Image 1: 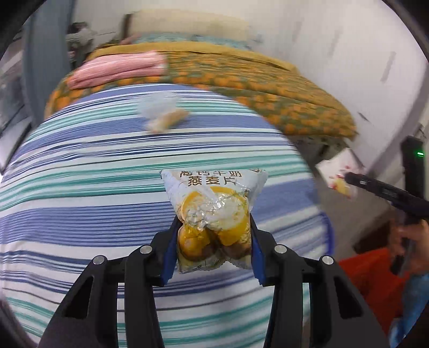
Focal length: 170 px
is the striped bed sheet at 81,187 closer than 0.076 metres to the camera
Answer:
No.
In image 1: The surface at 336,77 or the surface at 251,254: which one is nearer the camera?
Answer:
surface at 251,254
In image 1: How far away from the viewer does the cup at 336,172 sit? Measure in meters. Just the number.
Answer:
0.204
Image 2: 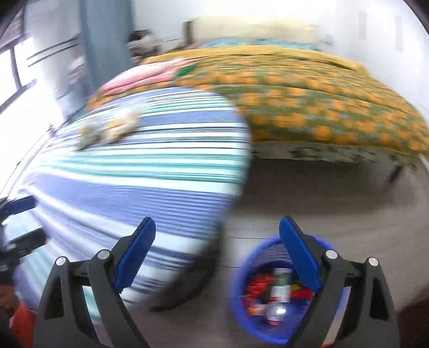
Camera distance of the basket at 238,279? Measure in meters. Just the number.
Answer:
0.288
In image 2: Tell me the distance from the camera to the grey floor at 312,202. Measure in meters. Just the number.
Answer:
0.649
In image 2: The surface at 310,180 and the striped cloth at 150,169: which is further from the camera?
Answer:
surface at 310,180
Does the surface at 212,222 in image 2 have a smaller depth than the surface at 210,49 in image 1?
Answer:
Yes.
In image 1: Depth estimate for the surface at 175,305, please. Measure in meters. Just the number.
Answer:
0.118
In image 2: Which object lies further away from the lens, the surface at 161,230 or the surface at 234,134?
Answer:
surface at 234,134
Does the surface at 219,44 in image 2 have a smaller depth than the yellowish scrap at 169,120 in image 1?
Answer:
No.
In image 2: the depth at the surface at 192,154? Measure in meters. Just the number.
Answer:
0.232
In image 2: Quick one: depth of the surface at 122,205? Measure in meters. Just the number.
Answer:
0.177
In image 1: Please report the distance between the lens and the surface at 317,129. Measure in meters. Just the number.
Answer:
0.681
